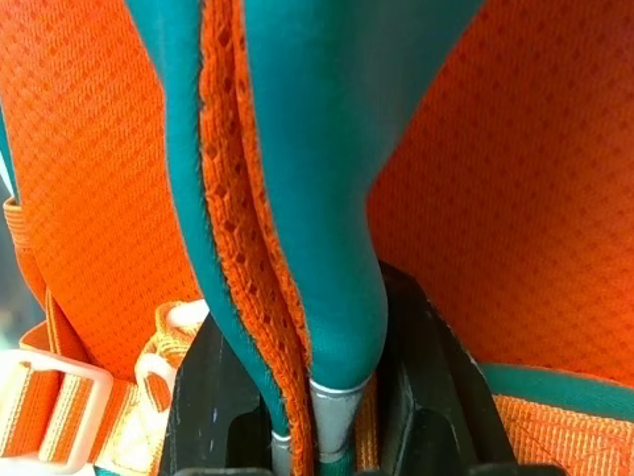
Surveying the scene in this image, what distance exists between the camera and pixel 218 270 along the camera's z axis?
0.07 metres

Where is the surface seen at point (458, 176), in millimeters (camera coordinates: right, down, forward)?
(29, -13, 111)

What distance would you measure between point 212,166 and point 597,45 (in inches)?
3.15

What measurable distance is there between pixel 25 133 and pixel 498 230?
0.368 feet

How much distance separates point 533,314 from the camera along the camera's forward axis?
121 mm

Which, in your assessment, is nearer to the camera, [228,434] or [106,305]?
[228,434]

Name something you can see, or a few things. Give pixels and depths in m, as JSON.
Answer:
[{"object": "teal shoulder strap", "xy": [309, 131], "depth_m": 0.057}]

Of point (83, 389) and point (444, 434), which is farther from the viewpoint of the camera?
point (83, 389)

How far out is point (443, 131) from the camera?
0.351ft

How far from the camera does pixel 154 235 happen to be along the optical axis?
4.83 inches

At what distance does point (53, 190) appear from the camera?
0.411 feet

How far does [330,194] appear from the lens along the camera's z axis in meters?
0.06

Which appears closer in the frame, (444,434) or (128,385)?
(444,434)

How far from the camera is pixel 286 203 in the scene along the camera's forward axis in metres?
0.06

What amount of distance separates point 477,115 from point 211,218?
0.216ft

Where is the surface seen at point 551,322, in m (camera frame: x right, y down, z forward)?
(0.053, 0.019, 0.121)

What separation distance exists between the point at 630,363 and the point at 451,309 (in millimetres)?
40

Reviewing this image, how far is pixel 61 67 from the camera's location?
0.366ft
